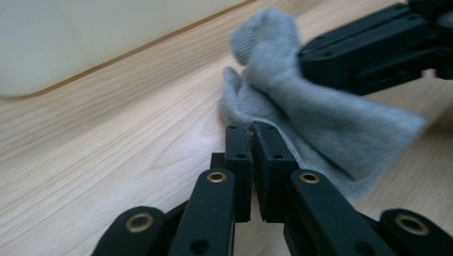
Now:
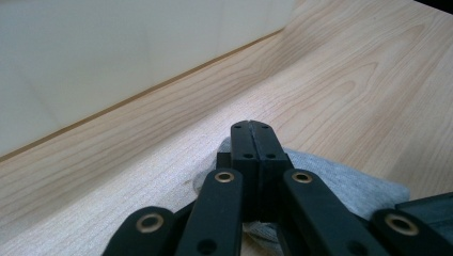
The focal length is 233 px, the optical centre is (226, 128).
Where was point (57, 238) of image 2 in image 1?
[96, 145]
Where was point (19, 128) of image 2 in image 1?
[62, 61]
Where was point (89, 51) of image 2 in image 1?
out of view
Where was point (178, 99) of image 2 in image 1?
[193, 45]
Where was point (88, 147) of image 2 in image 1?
[116, 82]
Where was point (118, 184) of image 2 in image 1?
[141, 109]
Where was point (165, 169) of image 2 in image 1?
[180, 98]
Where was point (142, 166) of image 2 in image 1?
[161, 97]
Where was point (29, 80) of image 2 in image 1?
[67, 16]
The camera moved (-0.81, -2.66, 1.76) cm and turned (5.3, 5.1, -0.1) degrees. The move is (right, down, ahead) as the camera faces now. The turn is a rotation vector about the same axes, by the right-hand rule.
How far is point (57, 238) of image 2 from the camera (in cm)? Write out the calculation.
Same point in image 1: (96, 145)
Lens distortion: small
Corrected for the turn = (96, 145) rotated by (-5.3, -5.1, 0.1) degrees = (66, 168)
Disparity in y = 168 - 238 = -70 px
Pixels from centre = 168 - 128 = 40 px
Depth = (focal length * move down - pixels from centre * move ahead) / disparity = (233 * (-2.66) - 40 * 1.76) / (-70) = (-619.78 - 70.4) / (-70) = -690.18 / (-70) = 9.9 cm
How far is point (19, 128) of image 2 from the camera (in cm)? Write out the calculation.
Same point in image 1: (62, 61)
Lens distortion: small
Corrected for the turn = (62, 61) rotated by (-5.3, -5.1, 0.1) degrees = (33, 80)
Disparity in y = 80 - 128 = -48 px
Pixels from centre = 80 - 128 = -48 px
Depth = (focal length * move down - pixels from centre * move ahead) / disparity = (233 * (-2.66) - (-48) * 1.76) / (-48) = (-619.78 - (-84.48)) / (-48) = -535.3 / (-48) = 11.2 cm
